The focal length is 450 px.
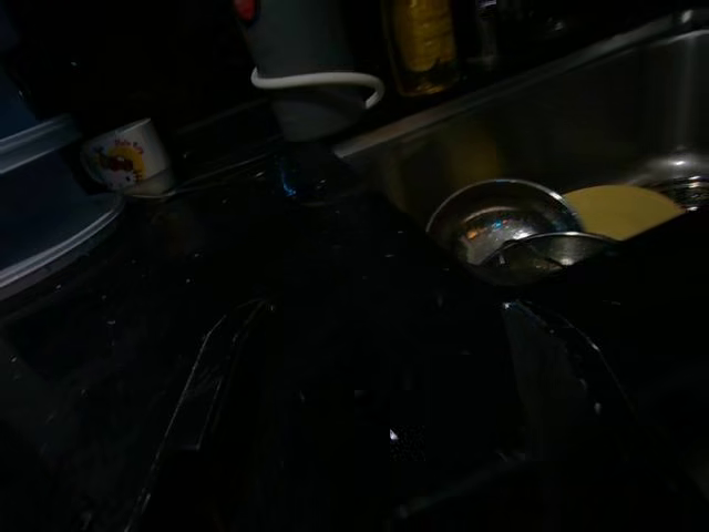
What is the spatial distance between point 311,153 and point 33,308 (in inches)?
11.41

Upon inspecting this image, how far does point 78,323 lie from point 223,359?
0.28m

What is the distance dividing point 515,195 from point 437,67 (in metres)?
0.19

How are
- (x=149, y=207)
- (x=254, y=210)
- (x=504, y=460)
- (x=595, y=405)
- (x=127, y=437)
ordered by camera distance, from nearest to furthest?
1. (x=595, y=405)
2. (x=504, y=460)
3. (x=127, y=437)
4. (x=254, y=210)
5. (x=149, y=207)

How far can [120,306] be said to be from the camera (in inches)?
12.08

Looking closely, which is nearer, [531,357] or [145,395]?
[531,357]

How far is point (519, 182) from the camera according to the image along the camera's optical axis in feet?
1.65

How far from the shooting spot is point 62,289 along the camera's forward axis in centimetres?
37.2

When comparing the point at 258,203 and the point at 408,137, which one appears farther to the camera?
the point at 408,137

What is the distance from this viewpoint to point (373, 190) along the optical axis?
1.153 feet

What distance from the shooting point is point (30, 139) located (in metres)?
0.40

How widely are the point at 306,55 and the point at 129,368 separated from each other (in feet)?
1.22

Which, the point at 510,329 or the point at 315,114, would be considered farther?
the point at 315,114

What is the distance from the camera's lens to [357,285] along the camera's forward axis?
0.24 m

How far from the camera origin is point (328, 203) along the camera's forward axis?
0.35 m

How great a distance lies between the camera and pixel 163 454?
0.206 feet

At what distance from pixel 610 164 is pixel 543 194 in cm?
19.0

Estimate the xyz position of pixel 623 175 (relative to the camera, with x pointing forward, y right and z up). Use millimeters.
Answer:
(613, 364, 116)

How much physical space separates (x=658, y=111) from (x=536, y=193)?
0.24 metres

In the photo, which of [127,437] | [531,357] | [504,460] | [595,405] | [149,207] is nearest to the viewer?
[595,405]

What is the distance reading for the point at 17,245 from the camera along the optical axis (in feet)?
1.43

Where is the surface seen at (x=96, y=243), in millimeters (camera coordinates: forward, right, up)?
(447, -257, 17)

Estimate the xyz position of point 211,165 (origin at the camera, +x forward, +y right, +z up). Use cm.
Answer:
(58.2, -18.7, 12.3)
